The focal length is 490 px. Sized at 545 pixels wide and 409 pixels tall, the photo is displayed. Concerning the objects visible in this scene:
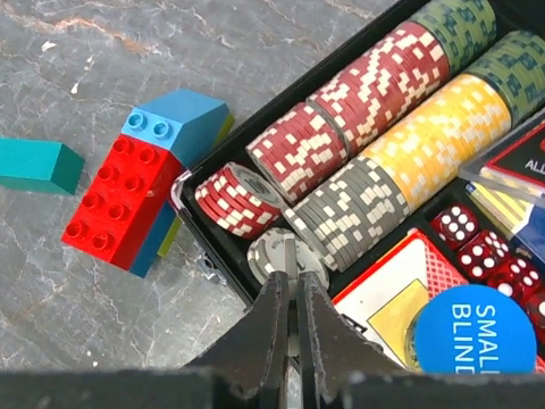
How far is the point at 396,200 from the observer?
227 mm

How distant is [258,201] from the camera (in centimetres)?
24.2

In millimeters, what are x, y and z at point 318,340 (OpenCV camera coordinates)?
(9, 25, 90)

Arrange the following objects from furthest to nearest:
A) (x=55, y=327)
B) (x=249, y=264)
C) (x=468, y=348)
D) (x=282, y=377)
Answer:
(x=55, y=327) > (x=249, y=264) > (x=468, y=348) > (x=282, y=377)

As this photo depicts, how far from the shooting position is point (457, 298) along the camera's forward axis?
0.681 ft

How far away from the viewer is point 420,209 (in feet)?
0.787

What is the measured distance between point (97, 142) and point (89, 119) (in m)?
0.020

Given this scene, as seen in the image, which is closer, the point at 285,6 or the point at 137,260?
the point at 137,260

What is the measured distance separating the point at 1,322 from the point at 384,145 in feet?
0.795

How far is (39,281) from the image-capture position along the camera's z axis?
29.9cm

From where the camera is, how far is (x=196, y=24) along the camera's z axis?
0.344 m

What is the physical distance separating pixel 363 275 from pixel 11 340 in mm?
208

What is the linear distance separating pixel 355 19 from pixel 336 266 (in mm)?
174

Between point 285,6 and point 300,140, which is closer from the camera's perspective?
point 300,140

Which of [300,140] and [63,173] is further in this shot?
[63,173]

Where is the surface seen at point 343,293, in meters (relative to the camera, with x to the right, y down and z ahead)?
(0.034, 0.042, 0.230)

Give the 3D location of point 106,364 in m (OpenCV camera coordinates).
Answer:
(-0.092, 0.088, 0.272)

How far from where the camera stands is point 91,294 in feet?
0.948

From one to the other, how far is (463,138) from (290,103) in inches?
3.67

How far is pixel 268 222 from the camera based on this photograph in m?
0.250

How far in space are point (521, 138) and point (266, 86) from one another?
156mm

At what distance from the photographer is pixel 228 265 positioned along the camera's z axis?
0.242 meters

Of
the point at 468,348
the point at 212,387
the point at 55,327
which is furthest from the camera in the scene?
the point at 55,327
